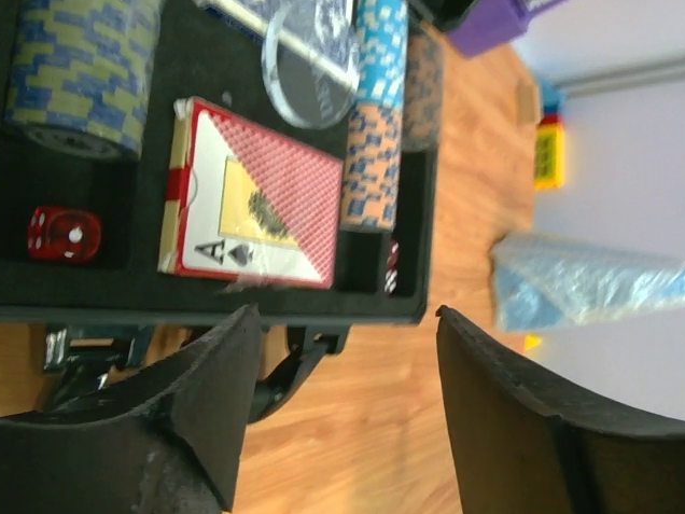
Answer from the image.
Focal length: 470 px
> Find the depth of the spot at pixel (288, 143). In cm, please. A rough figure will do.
21
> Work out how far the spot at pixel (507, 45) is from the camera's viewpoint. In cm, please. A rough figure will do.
61
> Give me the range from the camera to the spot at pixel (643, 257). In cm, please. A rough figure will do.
51
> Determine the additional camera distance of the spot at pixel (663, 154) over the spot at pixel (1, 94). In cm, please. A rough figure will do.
54
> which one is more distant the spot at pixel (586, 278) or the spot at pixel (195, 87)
spot at pixel (586, 278)
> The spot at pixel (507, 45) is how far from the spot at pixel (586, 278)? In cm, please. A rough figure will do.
32
